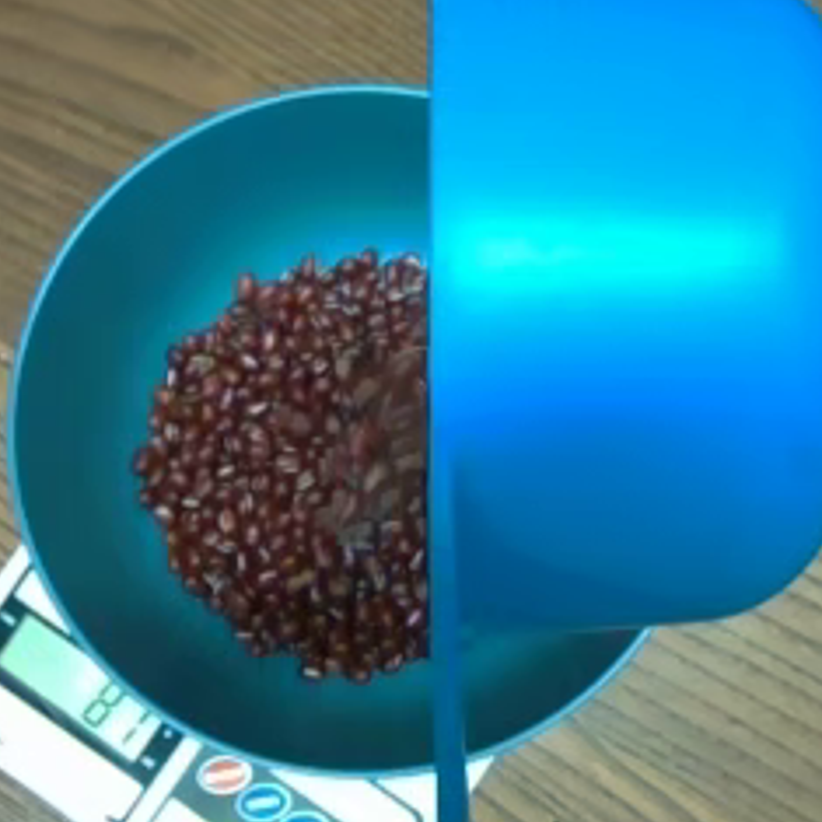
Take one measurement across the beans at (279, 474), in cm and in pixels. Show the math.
Real size ≈ 10.8 cm
Edges: (279, 278), (279, 655)
Apparent size = 655 − 278 = 377 px
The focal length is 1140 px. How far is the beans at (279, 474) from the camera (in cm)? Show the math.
Depth = focal length × real size ÷ apparent size = 1140 × 10.8 ÷ 377 = 32.7 cm
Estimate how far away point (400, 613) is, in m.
0.316
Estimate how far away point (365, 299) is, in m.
0.330
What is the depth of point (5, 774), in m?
0.351
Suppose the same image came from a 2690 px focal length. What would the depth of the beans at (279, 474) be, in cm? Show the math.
Depth = focal length × real size ÷ apparent size = 2690 × 10.8 ÷ 377 = 77.1 cm
